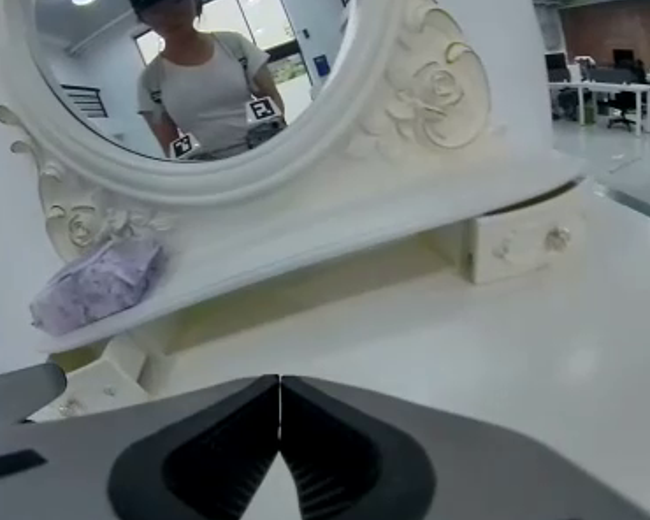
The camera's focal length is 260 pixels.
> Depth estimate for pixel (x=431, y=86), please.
The depth is 27.8 cm.
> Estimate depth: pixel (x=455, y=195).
The camera is 25.8 cm from pixel (x=455, y=195).
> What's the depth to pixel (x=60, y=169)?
It's roughly 23.4 cm from the lens.
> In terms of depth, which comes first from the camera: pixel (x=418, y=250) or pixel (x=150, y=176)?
Pixel (x=150, y=176) is nearer the lens.
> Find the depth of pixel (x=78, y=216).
It's about 26.3 cm away.
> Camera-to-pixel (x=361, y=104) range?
Pixel (x=361, y=104) sits about 27.7 cm away.
